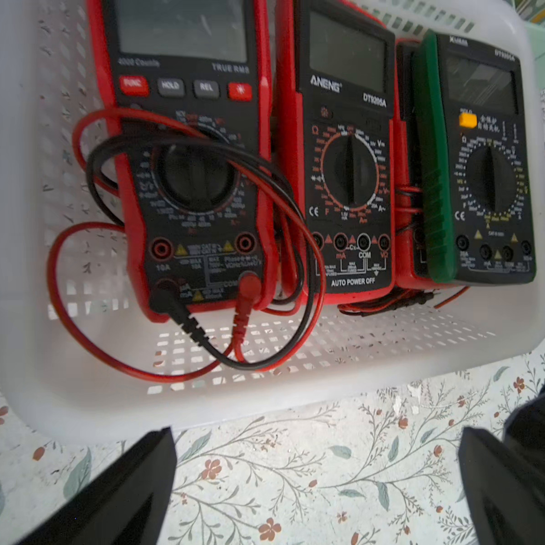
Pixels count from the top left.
How much should the hand move in the plane normal to the approach direction to point right at the red meter seen at (335,46), in inches?
=> right 0.6 in, up 4.7 in
I need the offset from my fingertips to the green multimeter seen at (466,74) along my own left/right, up/down and forward/back axes. In inches, please.
=> right 4.4 in, up 4.2 in, forward 7.7 in
What's the spacing between the jaw tips and the white perforated plastic basket seen at (75,400), in inches?
=> 4.3 in
In gripper-forward terms, how far away is the red meter seen at (335,46) from the tips, in inches?
=> 6.8 in
